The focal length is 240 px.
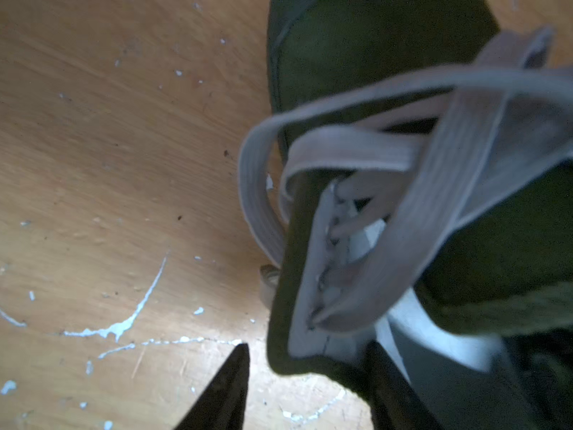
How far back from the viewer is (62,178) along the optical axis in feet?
0.373

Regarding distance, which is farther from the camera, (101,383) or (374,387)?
(101,383)

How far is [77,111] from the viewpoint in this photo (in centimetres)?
11.2

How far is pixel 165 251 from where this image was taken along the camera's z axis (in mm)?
120

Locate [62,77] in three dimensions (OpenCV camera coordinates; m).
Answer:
(-0.096, -0.056, 0.111)

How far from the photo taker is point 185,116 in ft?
0.384

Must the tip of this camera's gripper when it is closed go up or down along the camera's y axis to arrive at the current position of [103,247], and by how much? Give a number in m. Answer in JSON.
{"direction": "up", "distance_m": 0.037}

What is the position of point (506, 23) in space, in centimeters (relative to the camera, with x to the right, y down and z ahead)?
(12.8, -10.5, 13.3)

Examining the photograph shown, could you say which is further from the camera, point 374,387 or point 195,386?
point 195,386

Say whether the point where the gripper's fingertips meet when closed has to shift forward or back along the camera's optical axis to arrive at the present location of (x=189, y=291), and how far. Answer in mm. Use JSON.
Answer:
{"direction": "forward", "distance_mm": 28}

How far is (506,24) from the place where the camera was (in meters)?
0.133

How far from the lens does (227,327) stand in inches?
4.98

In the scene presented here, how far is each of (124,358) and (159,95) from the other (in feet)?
0.392

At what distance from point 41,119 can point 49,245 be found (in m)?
0.052

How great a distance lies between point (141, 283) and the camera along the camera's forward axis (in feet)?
0.395

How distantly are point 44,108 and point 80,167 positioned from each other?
0.086 feet

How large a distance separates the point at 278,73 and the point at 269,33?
0.018 m

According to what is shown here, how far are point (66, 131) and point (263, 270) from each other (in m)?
0.105

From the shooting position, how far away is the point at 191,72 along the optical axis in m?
0.116

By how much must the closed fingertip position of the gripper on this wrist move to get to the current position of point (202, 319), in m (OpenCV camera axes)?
(-0.049, -0.001, 0.030)

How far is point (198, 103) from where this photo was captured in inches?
4.62

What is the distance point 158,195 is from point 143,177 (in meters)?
0.010

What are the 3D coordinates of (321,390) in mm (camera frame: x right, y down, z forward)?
(20, 93, 135)

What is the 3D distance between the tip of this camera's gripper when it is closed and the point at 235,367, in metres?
0.027
